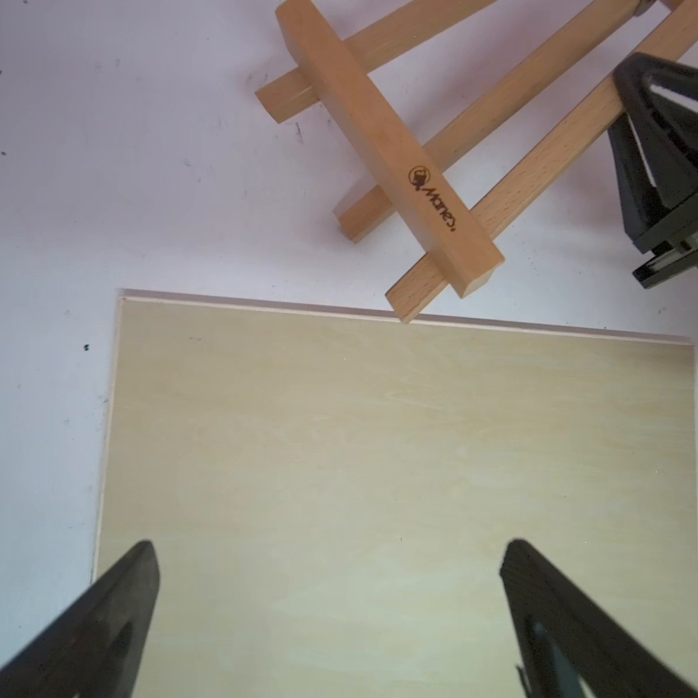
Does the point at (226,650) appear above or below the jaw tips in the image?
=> Below.
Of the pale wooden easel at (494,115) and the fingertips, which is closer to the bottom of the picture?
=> The fingertips.
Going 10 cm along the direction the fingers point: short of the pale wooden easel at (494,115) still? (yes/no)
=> Yes.
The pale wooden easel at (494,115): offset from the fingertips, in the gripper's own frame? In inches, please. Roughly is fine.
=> Right by 4 in, then up by 4 in, then forward by 8 in.
